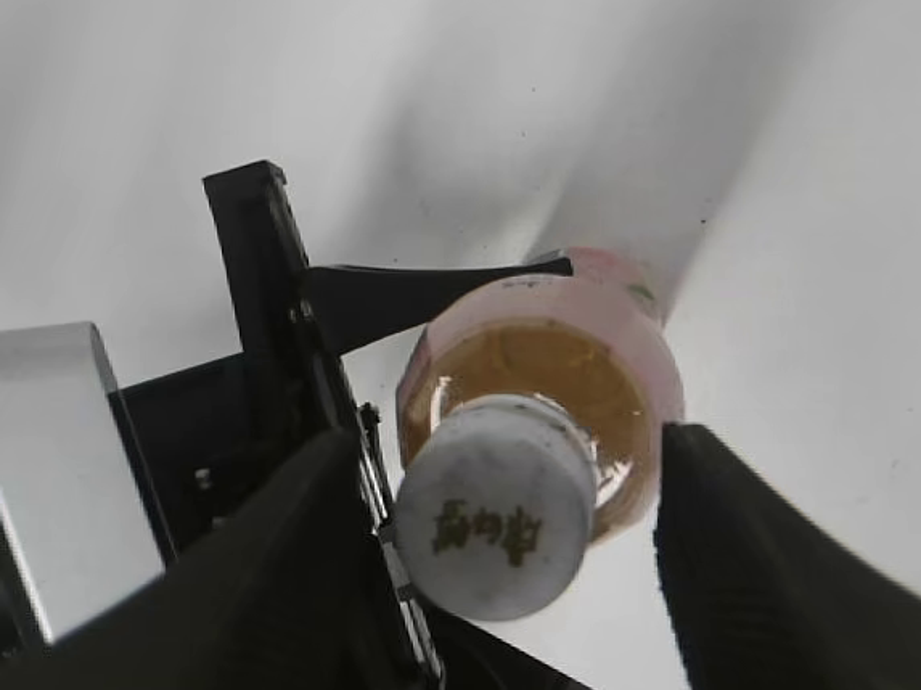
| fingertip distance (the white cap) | 0.6 cm. |
